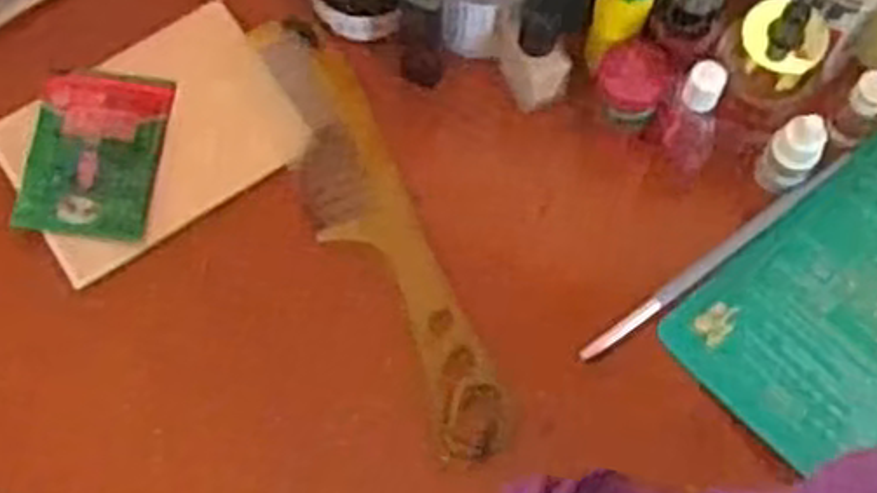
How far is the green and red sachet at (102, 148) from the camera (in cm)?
55.1
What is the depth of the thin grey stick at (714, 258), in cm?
52.9
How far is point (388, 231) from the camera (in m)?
0.542
